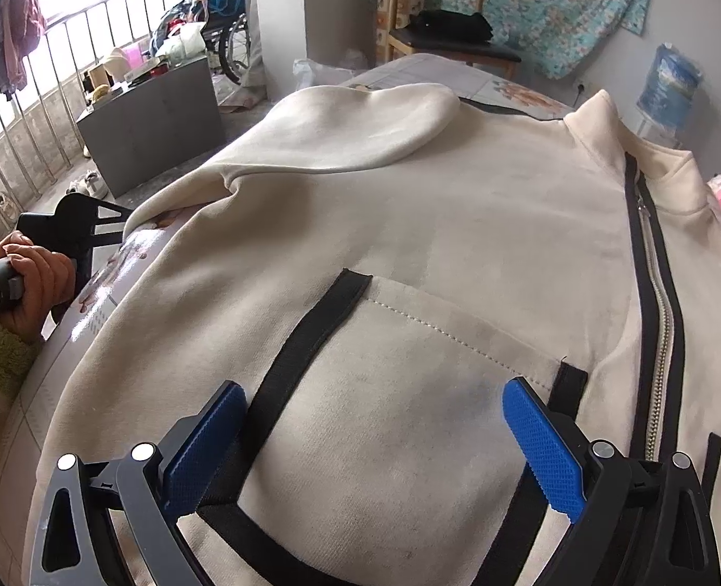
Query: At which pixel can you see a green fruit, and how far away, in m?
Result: I don't see the green fruit anywhere in the frame.
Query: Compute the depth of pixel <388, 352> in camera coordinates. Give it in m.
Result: The camera depth at pixel <388, 352> is 0.116 meters.
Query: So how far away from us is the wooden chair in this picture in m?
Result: The distance from the camera to the wooden chair is 0.773 meters.
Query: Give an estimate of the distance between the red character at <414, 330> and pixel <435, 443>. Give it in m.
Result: This photo doesn't show any red character.
